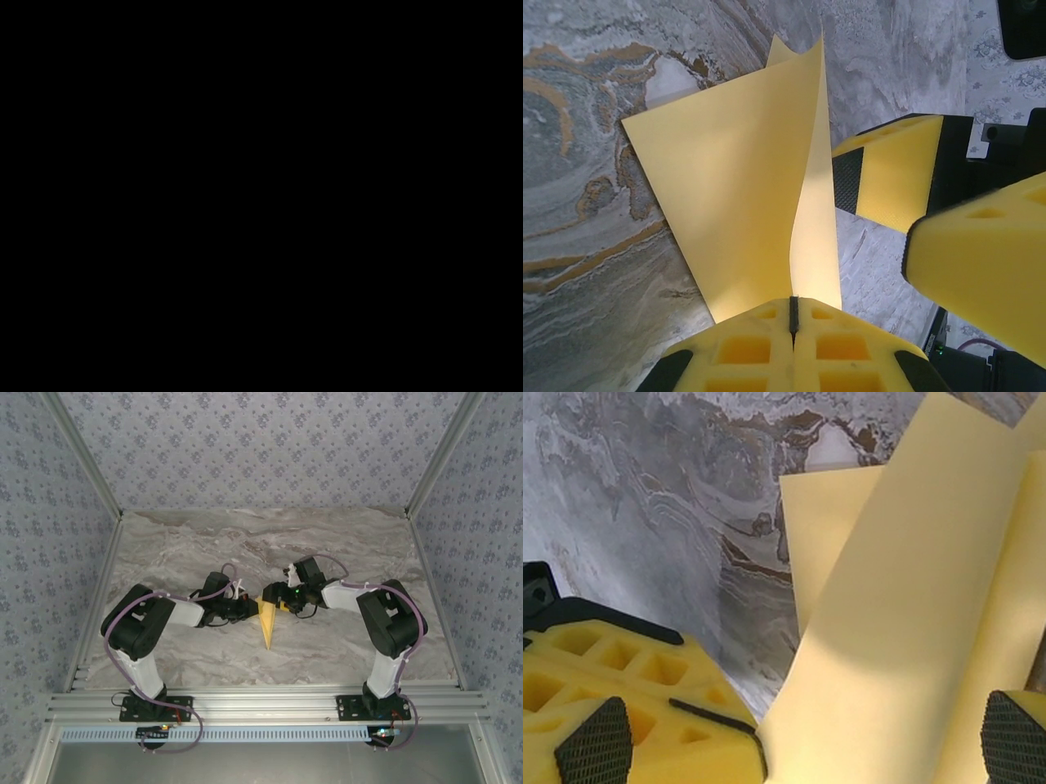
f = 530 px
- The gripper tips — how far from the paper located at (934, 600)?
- ~0.032 m
